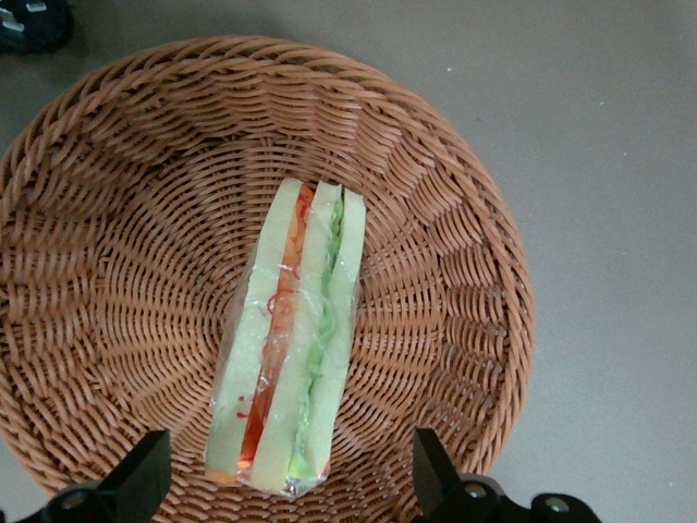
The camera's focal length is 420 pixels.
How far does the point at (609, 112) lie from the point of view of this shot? Around 25.0 centimetres.
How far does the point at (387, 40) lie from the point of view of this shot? Around 24.4 centimetres.
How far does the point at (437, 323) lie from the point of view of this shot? Around 26.1 centimetres.
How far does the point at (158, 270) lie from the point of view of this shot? Around 25.4 centimetres.
